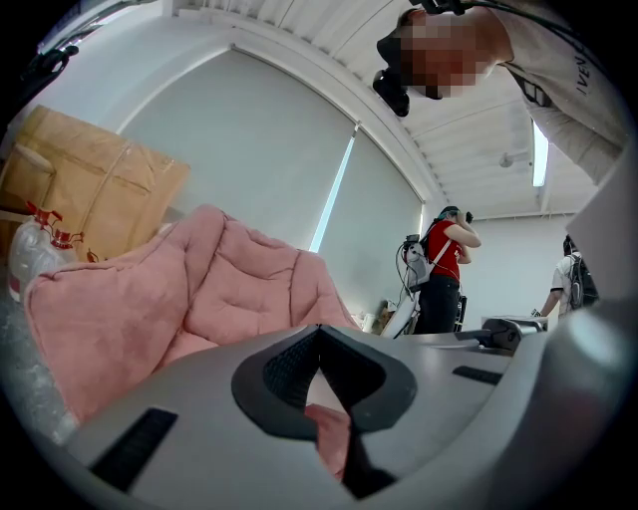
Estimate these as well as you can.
Question: Farther one, the spot at (223, 127) or the pink chair at (220, 290)?
Options: the spot at (223, 127) | the pink chair at (220, 290)
Answer: the spot at (223, 127)

Question: Give me the range from the camera to the spot at (325, 221).
Options: 67 centimetres | 116 centimetres | 203 centimetres
Answer: 116 centimetres

Question: Depth estimate for the spot at (229, 209), please.
Options: 38 centimetres | 81 centimetres | 172 centimetres
Answer: 81 centimetres

Question: Can you tell how far the spot at (396, 202) is from the camera?
Options: 173 centimetres | 103 centimetres
Answer: 173 centimetres

Question: In terms of depth, which comes first from the camera: the spot at (204, 345) or the spot at (350, 152)?
Options: the spot at (204, 345) | the spot at (350, 152)
Answer: the spot at (204, 345)

